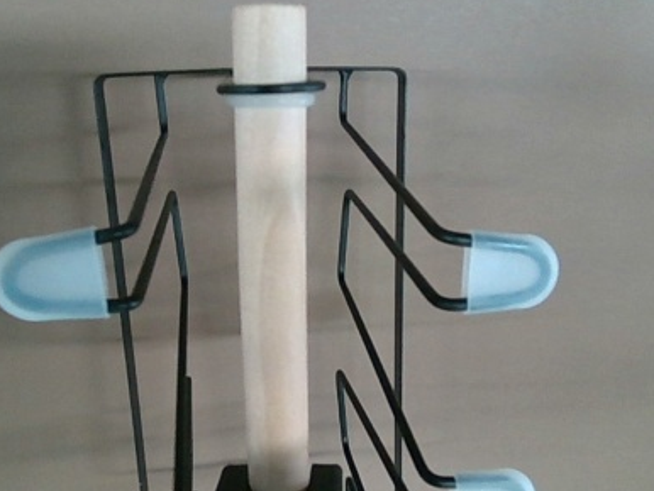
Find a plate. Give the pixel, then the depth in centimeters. Not in view.
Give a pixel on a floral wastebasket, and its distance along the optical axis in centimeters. Floral wastebasket not found.
